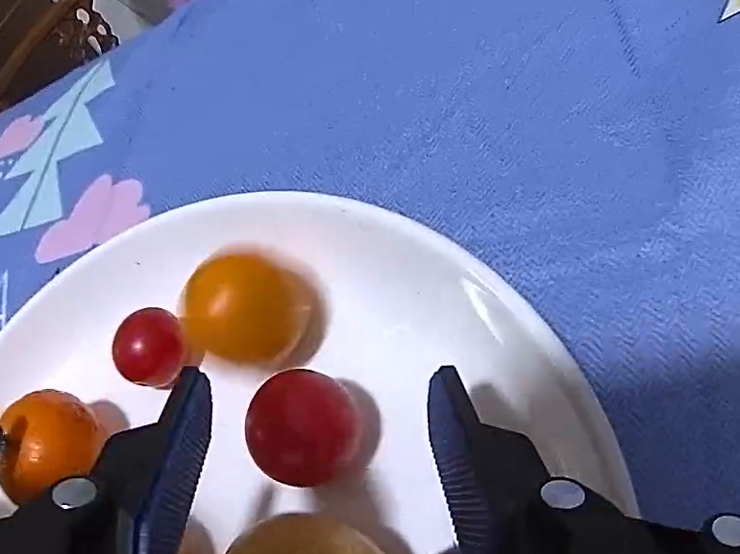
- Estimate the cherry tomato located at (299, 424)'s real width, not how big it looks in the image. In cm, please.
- The cherry tomato located at (299, 424): about 3.0 centimetres.
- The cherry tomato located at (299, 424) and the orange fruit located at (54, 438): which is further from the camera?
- The orange fruit lies farther out.
